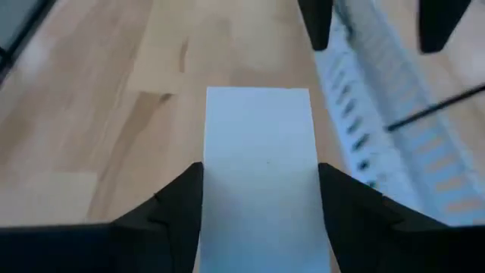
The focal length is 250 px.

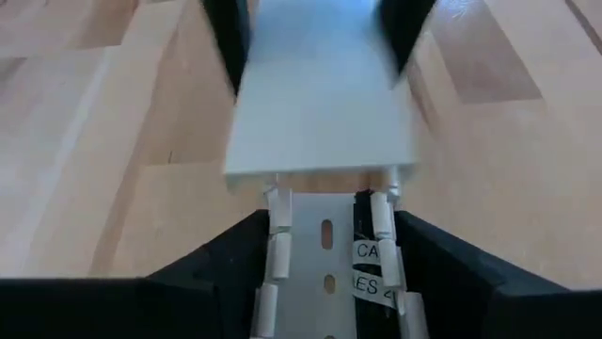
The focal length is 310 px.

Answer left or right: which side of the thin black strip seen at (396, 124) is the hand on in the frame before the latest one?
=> Left.
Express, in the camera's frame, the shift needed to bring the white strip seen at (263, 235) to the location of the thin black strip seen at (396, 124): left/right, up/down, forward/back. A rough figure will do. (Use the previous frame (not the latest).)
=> Right by 122 millimetres, up by 48 millimetres and forward by 111 millimetres.
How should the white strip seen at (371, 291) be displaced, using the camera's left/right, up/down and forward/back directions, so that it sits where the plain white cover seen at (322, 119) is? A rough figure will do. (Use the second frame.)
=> Left by 17 millimetres, up by 53 millimetres and back by 20 millimetres.
